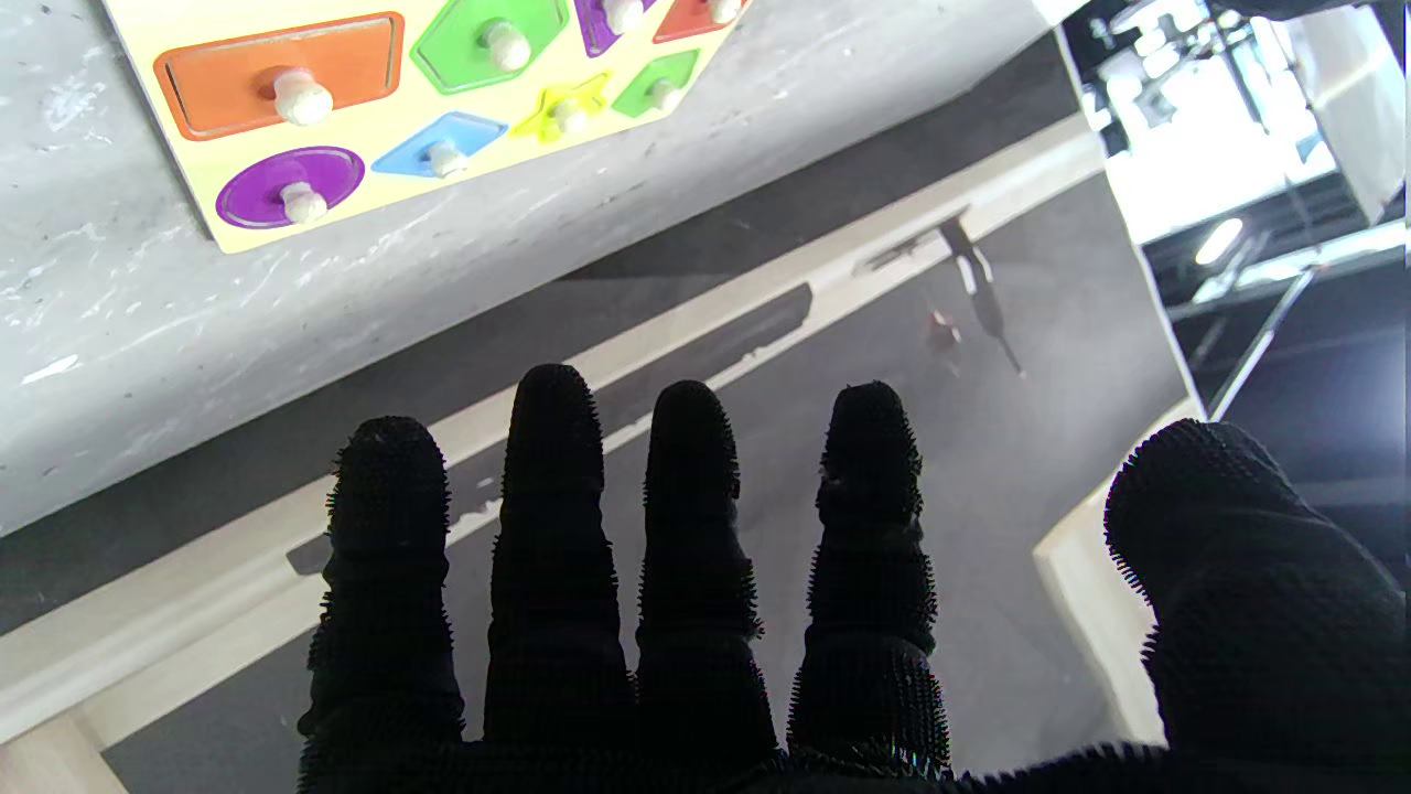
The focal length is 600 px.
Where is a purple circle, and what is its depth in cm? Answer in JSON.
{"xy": [325, 167], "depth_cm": 20.6}
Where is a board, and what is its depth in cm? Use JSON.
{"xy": [345, 64], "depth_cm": 16.6}
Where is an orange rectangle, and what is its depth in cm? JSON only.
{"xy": [217, 75], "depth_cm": 14.7}
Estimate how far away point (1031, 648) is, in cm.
82.4
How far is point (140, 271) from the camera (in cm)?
21.2
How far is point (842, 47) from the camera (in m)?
0.403
